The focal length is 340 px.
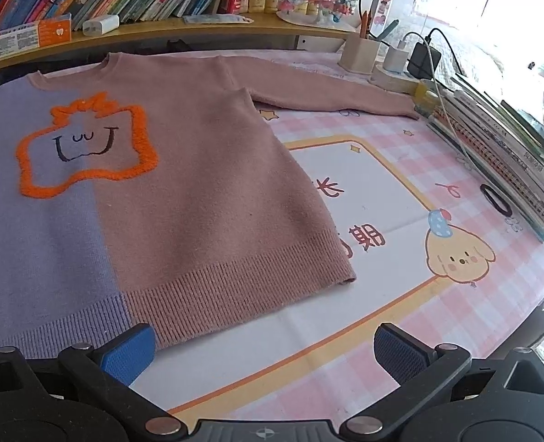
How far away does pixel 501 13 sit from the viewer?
1127 millimetres

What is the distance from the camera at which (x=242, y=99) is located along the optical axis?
0.366 m

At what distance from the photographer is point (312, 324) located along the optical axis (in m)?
0.214

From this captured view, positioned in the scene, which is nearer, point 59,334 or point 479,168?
point 59,334

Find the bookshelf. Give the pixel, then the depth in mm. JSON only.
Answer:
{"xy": [137, 31], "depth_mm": 480}

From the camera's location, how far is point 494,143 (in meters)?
0.387

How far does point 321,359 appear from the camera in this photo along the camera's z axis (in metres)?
0.197

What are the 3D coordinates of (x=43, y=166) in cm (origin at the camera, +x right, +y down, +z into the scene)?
(-20.9, -5.4, 26.2)

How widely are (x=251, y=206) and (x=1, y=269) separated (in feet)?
0.643

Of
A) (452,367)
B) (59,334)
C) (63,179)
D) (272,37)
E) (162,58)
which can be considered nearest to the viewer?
(452,367)

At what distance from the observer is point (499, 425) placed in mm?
46

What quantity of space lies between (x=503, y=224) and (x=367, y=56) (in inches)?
15.22

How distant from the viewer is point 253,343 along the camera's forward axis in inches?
7.77

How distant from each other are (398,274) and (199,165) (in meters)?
0.190

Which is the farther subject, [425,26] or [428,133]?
[425,26]

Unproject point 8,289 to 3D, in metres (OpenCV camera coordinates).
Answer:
(-0.173, 0.042, 0.174)

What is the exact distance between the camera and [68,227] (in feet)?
0.702

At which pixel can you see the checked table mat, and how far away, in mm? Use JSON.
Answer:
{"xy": [435, 329], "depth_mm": 226}

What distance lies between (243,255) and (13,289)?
16.2 cm
